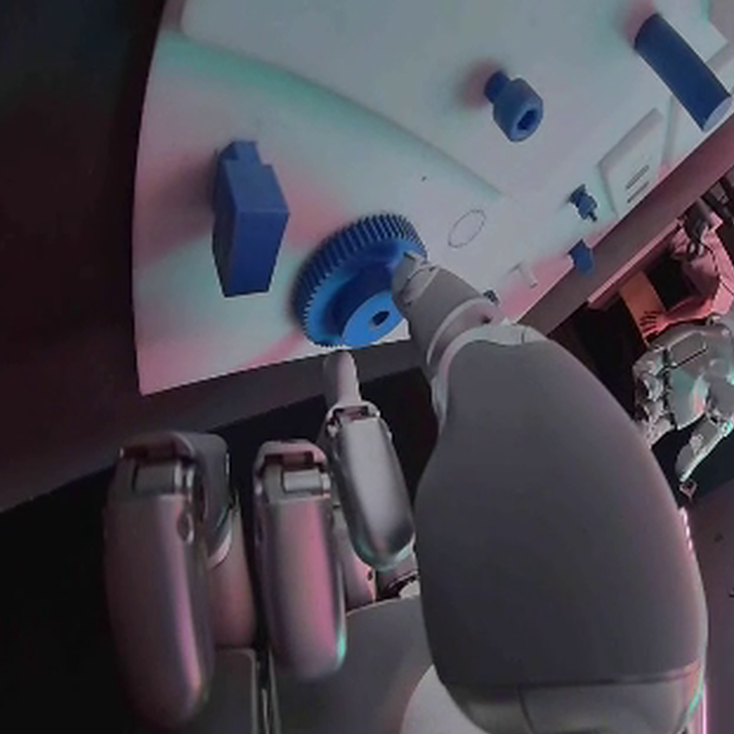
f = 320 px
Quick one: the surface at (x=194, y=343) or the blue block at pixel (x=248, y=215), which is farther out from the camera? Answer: the surface at (x=194, y=343)
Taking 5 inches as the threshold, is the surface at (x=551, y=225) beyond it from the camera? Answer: yes
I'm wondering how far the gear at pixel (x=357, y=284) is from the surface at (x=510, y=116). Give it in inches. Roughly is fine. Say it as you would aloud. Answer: three inches
